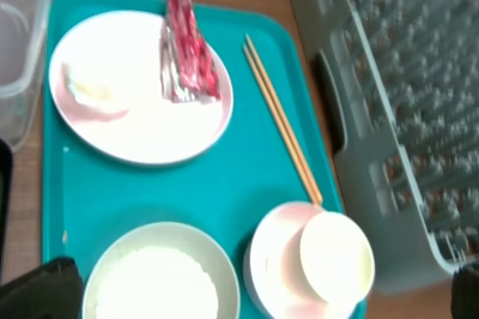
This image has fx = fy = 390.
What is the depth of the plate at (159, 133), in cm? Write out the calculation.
Real size ≈ 18.5 cm
Edge pixels: (60, 40), (218, 138)
Size in the image = √((218 − 60)² + (138 − 40)²) = 186 px
Depth = focal length × real size ÷ size in the image = 390 × 18.5 ÷ 186 = 38.8 cm
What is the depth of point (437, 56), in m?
0.66
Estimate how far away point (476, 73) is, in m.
0.67
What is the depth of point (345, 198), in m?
0.48
